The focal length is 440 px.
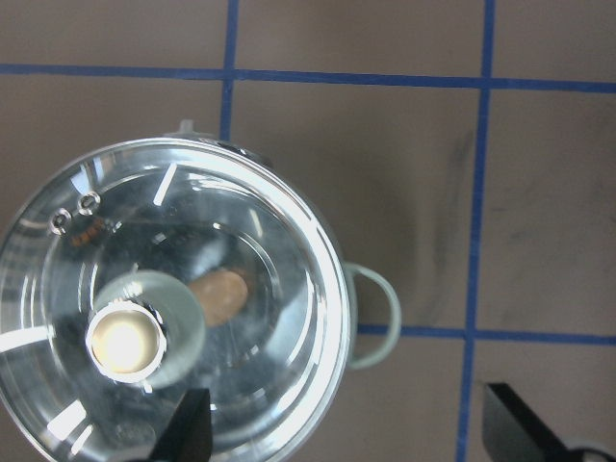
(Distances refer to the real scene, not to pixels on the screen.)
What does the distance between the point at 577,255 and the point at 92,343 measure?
1.248 ft

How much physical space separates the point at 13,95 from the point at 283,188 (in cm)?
30.8

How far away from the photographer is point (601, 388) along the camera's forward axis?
1.265 feet

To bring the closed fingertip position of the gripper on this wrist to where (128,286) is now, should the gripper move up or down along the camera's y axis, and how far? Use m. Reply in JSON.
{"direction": "up", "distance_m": 0.028}

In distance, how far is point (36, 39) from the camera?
0.409 meters

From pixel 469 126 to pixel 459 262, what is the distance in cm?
12.0

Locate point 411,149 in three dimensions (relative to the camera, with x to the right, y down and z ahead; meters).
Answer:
(0.086, -0.069, 0.394)

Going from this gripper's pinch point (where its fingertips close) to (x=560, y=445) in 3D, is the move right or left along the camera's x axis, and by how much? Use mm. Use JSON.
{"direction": "right", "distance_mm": 51}

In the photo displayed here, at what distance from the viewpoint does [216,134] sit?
0.401 metres

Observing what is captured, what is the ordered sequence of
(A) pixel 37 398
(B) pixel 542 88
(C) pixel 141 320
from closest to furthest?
(C) pixel 141 320
(A) pixel 37 398
(B) pixel 542 88

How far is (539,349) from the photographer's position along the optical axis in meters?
0.388

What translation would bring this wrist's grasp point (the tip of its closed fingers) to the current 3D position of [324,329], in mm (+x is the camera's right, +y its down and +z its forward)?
(-4, 6, 131)

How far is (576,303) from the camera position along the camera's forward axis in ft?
1.270

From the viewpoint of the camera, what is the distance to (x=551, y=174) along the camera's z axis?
15.30 inches

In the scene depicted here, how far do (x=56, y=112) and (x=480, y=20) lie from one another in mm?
392

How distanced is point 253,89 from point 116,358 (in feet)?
0.873

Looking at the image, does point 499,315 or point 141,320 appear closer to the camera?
point 141,320

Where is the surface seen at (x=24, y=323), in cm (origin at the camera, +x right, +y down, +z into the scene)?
(-18.3, 6.1, 27.9)

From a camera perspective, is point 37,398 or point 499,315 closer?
point 37,398

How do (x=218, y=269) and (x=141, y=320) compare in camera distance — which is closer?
(x=141, y=320)

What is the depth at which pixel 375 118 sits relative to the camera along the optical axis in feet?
1.296

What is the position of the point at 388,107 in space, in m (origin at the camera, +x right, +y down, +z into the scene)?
(0.066, -0.107, 0.395)

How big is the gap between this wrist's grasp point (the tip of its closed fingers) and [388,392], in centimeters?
25.4

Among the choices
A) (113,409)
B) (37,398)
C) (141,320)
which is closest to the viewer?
(141,320)

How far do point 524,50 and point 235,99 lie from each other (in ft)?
0.850

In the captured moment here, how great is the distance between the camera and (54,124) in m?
0.408

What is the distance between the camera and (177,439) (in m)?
0.114
